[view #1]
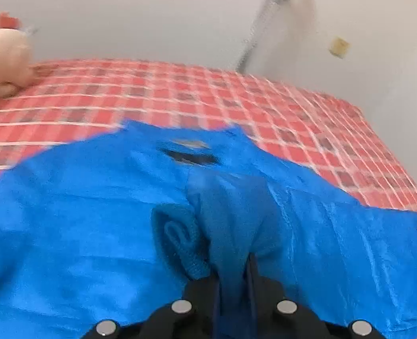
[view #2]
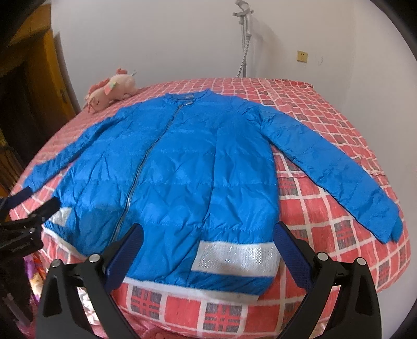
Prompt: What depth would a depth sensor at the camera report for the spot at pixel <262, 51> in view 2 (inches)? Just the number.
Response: 34.1

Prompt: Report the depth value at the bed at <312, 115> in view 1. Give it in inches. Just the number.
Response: 22.2

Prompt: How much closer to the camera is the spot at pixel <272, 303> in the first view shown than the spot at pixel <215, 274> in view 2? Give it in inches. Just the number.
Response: 3.1

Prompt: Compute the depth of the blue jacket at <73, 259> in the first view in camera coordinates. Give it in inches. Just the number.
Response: 6.9

